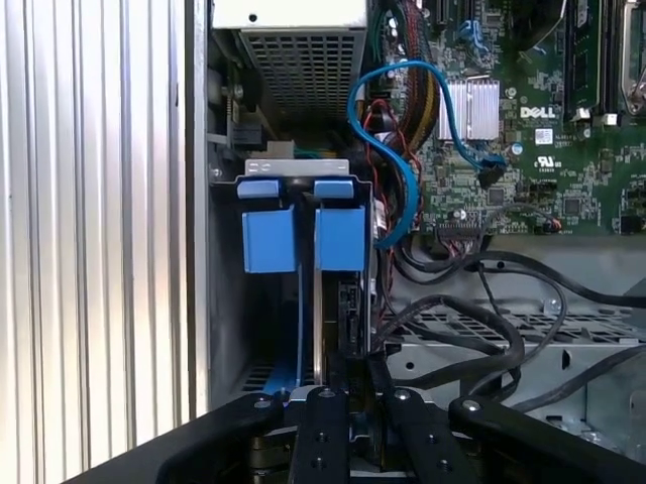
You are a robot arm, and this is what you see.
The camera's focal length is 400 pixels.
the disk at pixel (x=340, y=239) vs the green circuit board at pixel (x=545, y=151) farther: green circuit board
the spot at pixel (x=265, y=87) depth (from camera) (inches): 8.4
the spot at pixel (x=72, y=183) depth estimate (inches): 12.7
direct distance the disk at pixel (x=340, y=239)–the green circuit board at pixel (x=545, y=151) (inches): 8.6
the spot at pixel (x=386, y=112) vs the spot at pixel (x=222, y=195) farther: spot at pixel (x=386, y=112)
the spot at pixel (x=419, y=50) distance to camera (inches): 9.0
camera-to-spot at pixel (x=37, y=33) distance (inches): 12.6
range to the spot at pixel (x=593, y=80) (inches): 10.8
